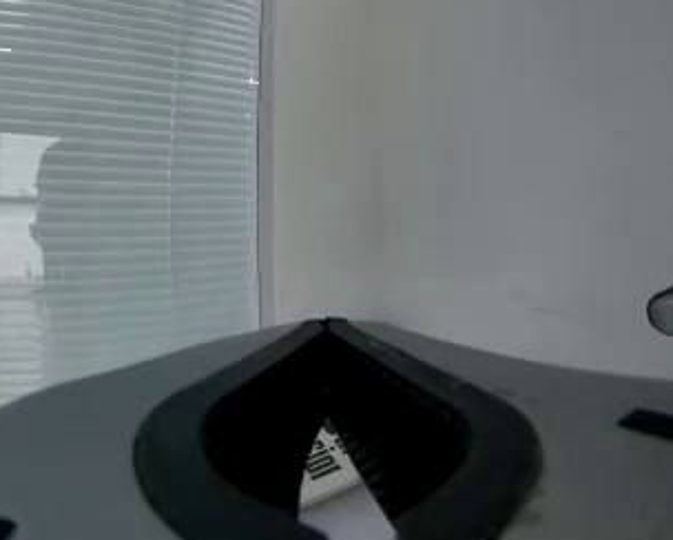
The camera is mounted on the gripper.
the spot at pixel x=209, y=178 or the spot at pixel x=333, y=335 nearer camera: The spot at pixel x=333, y=335
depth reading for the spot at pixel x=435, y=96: 0.58m
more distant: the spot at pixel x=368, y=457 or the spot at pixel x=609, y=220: The spot at pixel x=609, y=220
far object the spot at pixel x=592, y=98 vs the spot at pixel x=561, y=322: The spot at pixel x=561, y=322
